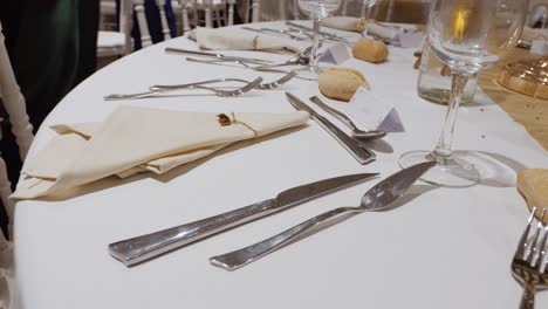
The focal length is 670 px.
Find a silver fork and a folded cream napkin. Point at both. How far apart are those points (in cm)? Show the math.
Silver fork: at (191, 87), depth ≈ 82.2 cm
Folded cream napkin: at (138, 144), depth ≈ 60.1 cm
Gap in the image plane ≈ 7.6 cm
Depth gap = 82.2 - 60.1 = 22.1 cm
Total distance = √(gap in the image plane² + depth gap²) = √(7.6² + 22.1²) = 23.4 cm
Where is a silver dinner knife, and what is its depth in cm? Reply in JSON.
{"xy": [224, 220], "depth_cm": 52.8}
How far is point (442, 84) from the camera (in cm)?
89.5
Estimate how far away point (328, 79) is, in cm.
83.5
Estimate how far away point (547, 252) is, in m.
0.513
